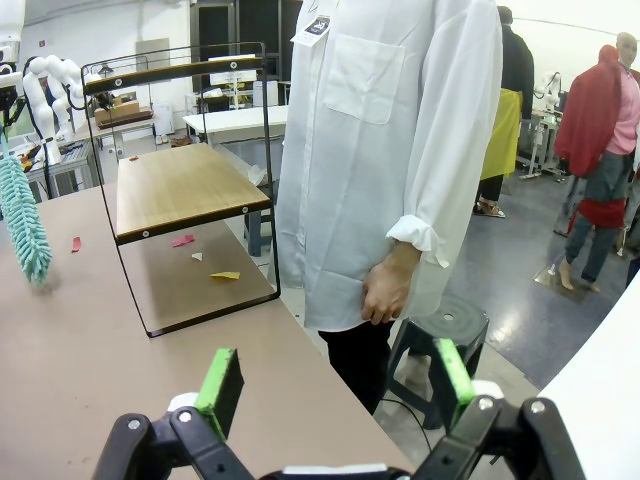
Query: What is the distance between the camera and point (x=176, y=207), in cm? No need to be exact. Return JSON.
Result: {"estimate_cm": 44}
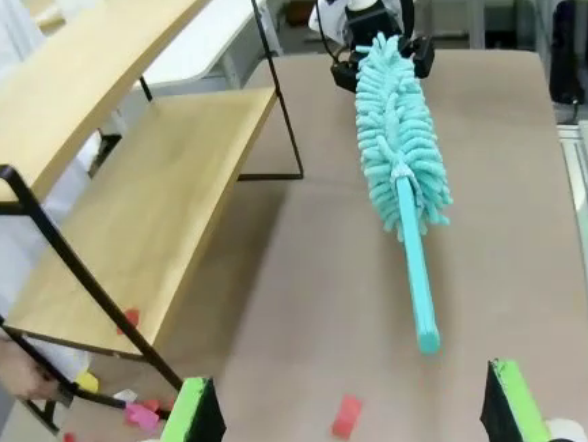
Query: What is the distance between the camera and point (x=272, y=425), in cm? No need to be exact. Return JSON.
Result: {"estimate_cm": 49}
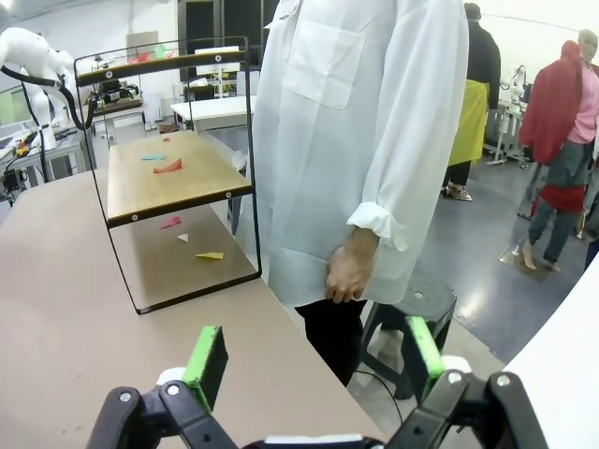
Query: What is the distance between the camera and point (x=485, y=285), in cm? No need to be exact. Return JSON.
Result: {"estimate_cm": 177}
